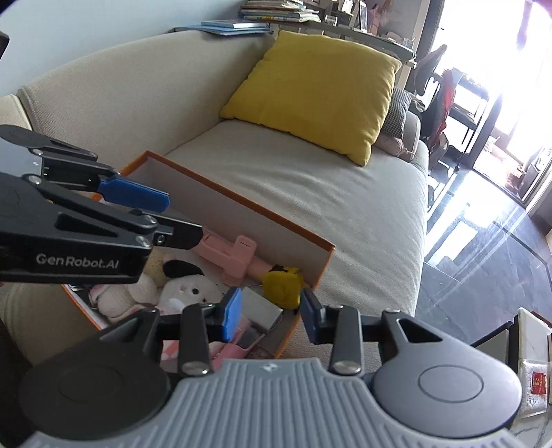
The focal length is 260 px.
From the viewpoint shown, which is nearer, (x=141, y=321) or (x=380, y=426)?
(x=380, y=426)

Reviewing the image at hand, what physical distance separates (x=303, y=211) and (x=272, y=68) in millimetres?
510

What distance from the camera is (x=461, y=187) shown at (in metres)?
1.465

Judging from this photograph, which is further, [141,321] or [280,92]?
[280,92]

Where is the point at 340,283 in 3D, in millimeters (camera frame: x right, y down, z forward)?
(101, 77, 382)

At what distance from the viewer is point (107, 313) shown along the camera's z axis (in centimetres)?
26.4

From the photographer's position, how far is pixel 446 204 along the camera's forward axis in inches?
50.79

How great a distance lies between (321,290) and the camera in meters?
0.369

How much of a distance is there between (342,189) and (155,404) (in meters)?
0.528

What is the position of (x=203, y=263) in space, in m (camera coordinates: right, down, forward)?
(-0.105, 0.043, 0.364)

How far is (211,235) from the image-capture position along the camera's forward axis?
36.5 centimetres

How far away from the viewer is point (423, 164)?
2.464 ft

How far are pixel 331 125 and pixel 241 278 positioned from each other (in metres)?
0.461

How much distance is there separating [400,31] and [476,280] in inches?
66.00

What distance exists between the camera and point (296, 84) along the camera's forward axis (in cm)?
62.6

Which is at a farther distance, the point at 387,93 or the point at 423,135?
the point at 423,135

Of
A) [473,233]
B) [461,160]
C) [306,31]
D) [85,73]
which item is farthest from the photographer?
[461,160]

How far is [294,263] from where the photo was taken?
320mm

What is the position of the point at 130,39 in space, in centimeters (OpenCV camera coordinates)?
(-45.7, -61.1, 53.4)

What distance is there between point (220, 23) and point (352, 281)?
849mm

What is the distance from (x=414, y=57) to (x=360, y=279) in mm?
850

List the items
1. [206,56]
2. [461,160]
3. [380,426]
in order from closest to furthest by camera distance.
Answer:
[380,426] → [206,56] → [461,160]

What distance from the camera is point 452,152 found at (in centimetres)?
160.9
